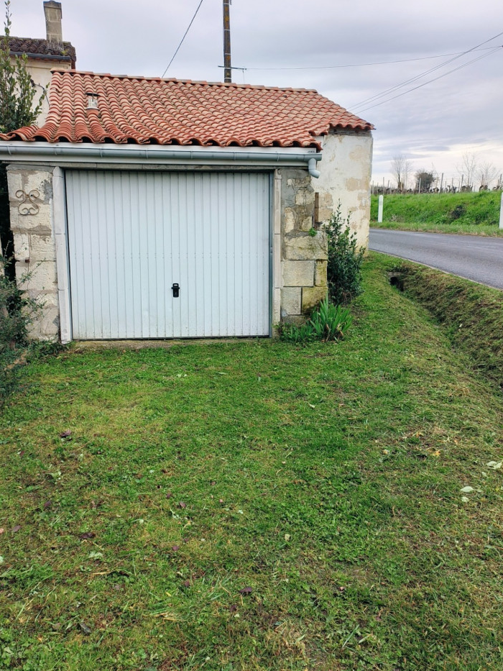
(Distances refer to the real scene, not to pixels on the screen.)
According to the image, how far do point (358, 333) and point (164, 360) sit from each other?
2.87 metres

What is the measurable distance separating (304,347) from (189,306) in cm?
176

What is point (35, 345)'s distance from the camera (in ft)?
22.5

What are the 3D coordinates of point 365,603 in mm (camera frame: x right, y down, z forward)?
(611, 1429, 2856)

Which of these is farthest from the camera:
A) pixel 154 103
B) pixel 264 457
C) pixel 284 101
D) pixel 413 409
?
pixel 284 101

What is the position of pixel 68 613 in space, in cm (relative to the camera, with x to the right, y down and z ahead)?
(-93, 141, 274)

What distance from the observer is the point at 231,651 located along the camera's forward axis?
2560 mm

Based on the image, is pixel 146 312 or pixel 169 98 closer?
pixel 146 312

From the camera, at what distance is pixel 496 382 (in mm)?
6206

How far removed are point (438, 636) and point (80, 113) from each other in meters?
8.05

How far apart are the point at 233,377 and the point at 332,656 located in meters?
3.74

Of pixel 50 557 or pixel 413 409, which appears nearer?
pixel 50 557

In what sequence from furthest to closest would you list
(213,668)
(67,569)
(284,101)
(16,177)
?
1. (284,101)
2. (16,177)
3. (67,569)
4. (213,668)

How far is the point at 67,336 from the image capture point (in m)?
7.13

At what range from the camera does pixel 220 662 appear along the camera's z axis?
8.21 ft

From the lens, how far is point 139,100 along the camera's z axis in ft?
30.6

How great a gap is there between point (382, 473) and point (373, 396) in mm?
1515

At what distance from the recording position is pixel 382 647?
8.52 ft

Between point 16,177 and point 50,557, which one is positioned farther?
point 16,177

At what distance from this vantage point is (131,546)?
3.23 metres

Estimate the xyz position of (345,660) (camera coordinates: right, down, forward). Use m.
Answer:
(0.44, 1.52, 2.53)

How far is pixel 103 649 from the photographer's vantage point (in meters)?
2.54

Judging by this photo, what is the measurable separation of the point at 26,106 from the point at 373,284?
688 cm
